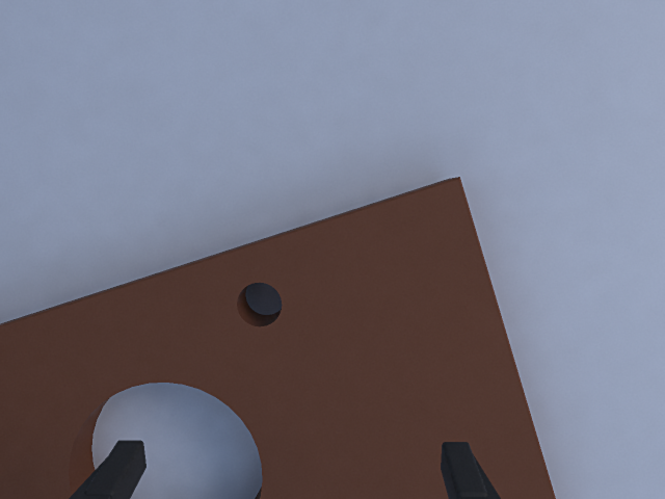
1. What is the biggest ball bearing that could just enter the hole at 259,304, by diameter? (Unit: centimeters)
About 1.2cm
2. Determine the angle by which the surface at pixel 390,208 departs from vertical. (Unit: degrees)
About 89 degrees
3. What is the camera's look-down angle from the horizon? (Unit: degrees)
About 84 degrees
